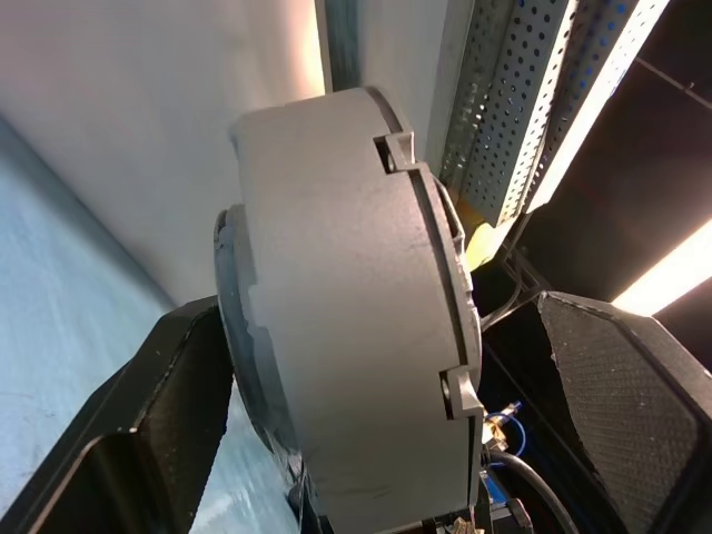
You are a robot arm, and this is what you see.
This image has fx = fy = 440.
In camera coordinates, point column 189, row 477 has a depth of 73 millimeters.
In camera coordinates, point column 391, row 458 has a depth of 77 millimeters.
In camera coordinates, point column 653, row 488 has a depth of 67 millimeters.
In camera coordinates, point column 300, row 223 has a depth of 73 millimeters.
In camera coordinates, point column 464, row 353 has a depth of 71 millimeters.
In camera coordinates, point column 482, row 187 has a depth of 740 millimeters.
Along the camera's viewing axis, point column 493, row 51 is 542 millimeters out.
